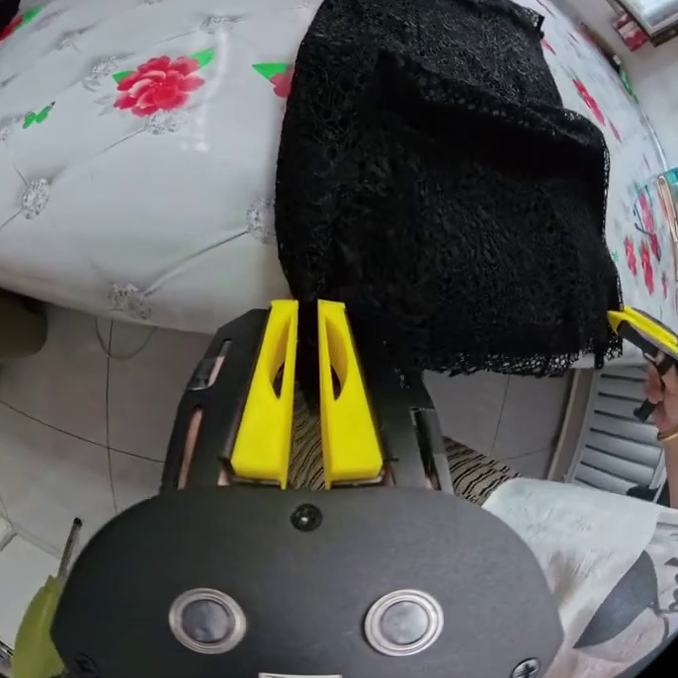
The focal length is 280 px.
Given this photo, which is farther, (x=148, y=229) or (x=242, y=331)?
(x=148, y=229)

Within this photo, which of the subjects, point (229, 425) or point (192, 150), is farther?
point (192, 150)

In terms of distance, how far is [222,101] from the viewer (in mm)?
144

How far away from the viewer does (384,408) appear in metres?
0.080

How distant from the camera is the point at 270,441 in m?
0.069

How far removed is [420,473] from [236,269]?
147 mm

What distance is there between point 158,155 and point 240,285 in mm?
108

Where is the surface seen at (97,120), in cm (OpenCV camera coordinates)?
(-18.2, -16.0, 11.4)

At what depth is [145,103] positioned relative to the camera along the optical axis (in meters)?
0.125

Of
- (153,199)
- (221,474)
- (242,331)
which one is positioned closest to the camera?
(221,474)

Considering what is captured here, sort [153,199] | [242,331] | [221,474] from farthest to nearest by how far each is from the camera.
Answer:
[153,199], [242,331], [221,474]

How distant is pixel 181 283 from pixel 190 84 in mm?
161

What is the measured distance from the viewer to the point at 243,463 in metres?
0.063

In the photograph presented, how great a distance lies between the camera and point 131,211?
0.133 m

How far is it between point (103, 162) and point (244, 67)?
136 mm

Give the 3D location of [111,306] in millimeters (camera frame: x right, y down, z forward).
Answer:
(-157, -18, 151)

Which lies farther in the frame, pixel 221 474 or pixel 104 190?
pixel 104 190

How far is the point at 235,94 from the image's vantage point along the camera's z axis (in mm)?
146

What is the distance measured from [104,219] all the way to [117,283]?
0.043m

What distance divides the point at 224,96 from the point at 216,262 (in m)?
0.132

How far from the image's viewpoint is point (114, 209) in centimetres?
12.8

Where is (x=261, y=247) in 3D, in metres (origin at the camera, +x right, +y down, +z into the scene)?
(-0.048, -0.056, 0.160)

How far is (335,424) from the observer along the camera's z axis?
0.246ft
